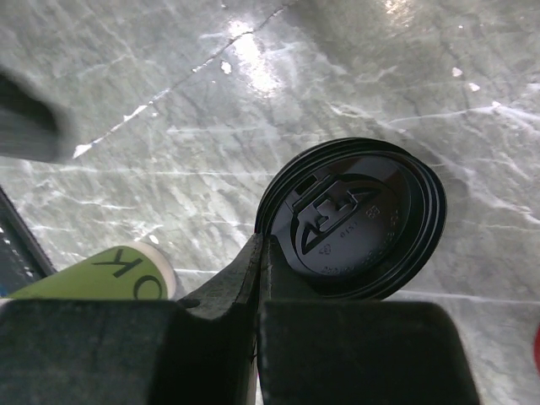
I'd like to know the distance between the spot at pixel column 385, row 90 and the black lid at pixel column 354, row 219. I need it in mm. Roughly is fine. 68 millimeters.
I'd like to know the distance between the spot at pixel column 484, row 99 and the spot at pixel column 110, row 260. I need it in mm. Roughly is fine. 243 millimeters.
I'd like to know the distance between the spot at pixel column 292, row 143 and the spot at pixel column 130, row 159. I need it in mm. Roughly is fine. 124 millimeters.
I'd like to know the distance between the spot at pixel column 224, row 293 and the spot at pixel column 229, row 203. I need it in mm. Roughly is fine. 145 millimeters.
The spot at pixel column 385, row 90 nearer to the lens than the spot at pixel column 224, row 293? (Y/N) N.
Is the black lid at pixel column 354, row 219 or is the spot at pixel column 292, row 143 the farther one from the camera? The spot at pixel column 292, row 143.
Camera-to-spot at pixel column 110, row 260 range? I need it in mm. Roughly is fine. 229 millimeters.
